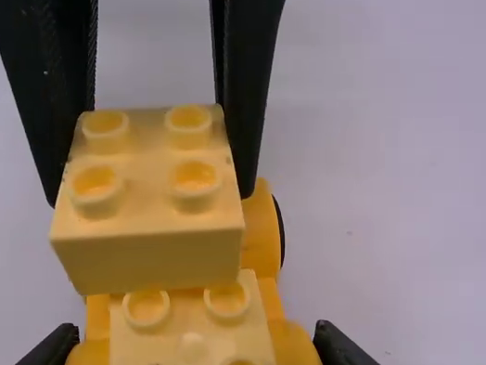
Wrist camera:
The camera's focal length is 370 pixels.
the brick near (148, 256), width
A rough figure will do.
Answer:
Approximately 3 centimetres.
